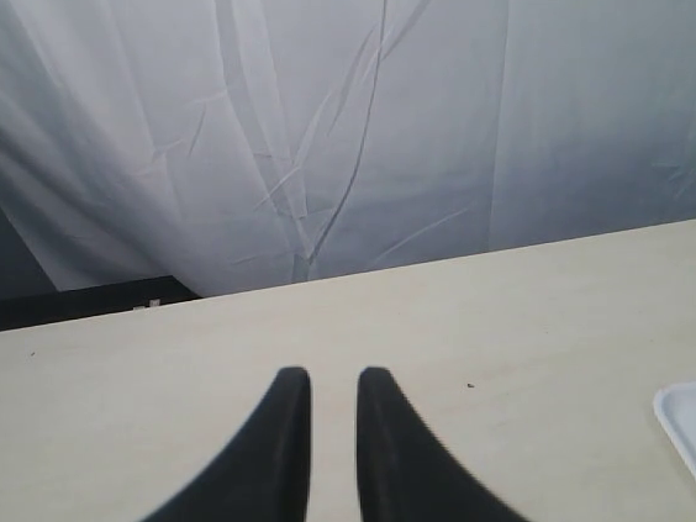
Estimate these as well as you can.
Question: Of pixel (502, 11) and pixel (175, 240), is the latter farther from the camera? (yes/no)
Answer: yes

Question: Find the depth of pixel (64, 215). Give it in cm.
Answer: 82.8

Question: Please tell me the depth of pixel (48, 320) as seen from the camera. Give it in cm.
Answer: 93.7

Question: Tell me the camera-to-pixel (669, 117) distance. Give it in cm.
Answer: 77.4

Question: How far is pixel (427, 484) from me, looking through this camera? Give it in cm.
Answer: 7.8

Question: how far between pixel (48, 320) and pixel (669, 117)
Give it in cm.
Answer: 91.9

